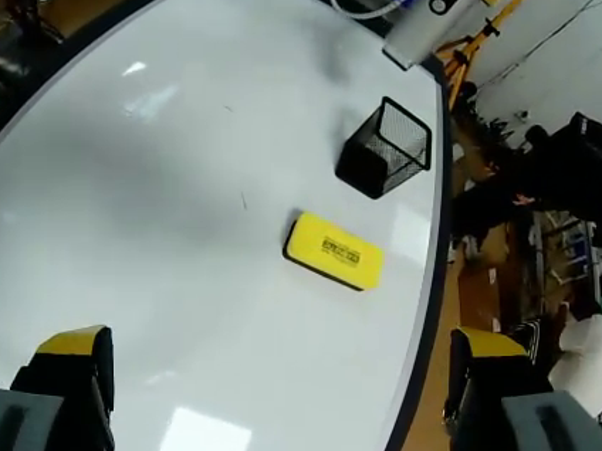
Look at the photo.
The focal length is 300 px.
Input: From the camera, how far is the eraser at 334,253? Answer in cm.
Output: 30.9
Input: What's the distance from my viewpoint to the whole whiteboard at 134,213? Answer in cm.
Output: 26.3
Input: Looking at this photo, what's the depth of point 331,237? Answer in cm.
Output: 31.1
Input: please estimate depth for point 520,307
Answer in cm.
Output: 173.7
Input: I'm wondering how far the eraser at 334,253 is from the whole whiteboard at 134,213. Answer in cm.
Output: 20.7
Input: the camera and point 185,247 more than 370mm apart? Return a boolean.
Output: false
